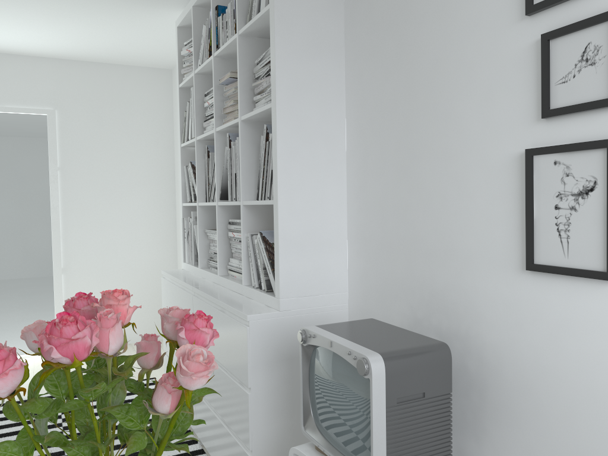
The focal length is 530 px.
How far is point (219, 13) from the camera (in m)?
2.669
